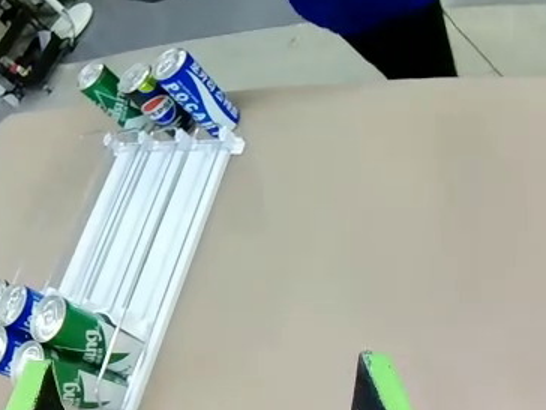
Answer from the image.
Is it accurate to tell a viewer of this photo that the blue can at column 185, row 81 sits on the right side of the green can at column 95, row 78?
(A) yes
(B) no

(A)

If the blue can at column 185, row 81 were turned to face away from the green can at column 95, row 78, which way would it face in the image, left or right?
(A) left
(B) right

(B)

